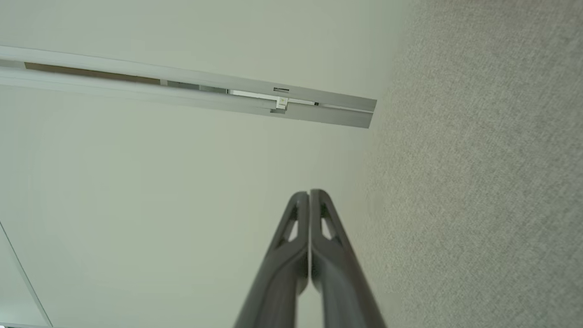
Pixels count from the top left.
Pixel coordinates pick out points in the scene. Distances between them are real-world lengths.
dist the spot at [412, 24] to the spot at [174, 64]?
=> 529 mm
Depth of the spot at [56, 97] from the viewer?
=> 735 mm
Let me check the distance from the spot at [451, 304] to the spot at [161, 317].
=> 1250 mm
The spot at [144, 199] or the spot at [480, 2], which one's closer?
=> the spot at [480, 2]
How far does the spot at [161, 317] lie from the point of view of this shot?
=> 1184 mm
